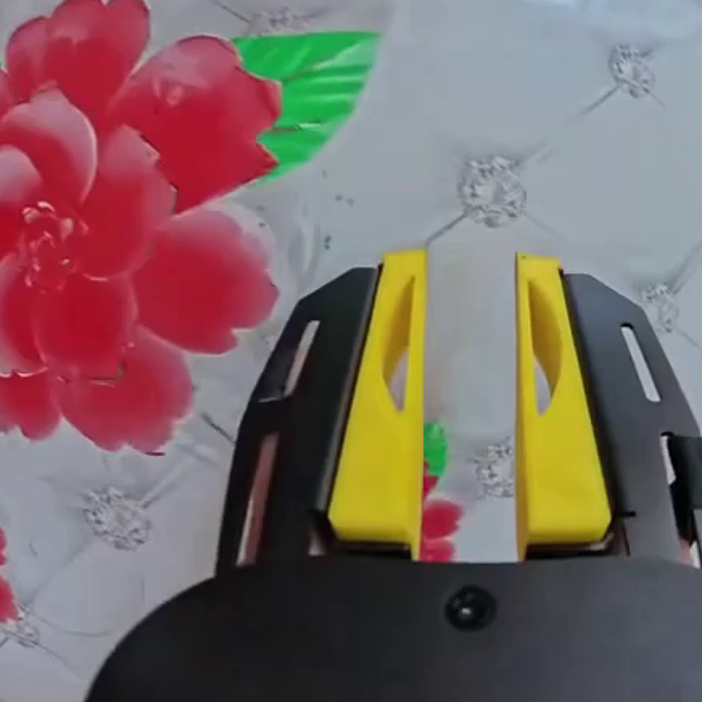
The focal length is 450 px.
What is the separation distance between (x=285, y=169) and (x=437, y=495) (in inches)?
5.63

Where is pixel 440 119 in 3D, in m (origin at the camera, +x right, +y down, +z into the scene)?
(0.032, -0.091, 0.161)

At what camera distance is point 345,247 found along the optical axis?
16.7 cm

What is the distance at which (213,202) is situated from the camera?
0.521 feet

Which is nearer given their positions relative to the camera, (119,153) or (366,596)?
(366,596)

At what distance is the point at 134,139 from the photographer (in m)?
0.152

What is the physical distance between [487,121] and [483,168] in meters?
0.020

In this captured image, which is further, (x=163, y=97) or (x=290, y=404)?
(x=163, y=97)

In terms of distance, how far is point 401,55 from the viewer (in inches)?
6.07

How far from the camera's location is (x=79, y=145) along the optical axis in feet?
0.493

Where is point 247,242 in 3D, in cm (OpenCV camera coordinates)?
(-3.9, -3.8, 16.3)

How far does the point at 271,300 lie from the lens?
0.168 meters

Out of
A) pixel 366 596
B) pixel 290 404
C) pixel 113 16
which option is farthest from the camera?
pixel 113 16

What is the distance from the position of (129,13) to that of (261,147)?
0.273 feet

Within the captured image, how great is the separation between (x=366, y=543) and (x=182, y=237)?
0.426 ft

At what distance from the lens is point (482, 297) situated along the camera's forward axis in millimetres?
175

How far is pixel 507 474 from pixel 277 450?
14.0 cm

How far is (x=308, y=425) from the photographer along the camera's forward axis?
0.274ft

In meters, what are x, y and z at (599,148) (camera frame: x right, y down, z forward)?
(0.110, -0.090, 0.168)

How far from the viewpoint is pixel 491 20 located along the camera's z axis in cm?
15.4

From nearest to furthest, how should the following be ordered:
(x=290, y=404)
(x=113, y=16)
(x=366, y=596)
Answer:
(x=366, y=596) → (x=290, y=404) → (x=113, y=16)

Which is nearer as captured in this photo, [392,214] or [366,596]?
[366,596]

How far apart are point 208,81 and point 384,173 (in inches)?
3.03
